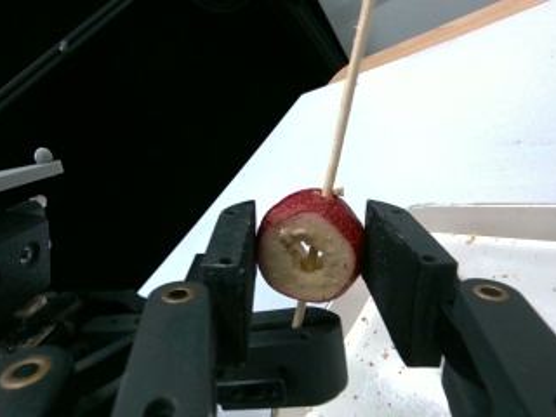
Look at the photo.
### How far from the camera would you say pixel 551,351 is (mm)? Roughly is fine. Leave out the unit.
53

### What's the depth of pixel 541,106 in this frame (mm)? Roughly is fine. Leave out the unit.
235

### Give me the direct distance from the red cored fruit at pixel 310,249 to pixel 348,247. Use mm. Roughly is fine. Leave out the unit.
9

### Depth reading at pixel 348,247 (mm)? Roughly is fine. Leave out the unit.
87

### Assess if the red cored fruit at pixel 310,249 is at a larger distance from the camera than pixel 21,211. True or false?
false

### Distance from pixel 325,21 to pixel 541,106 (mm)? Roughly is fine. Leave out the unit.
1299

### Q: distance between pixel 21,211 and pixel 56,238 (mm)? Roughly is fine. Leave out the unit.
1038

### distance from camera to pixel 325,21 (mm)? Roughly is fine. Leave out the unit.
1377

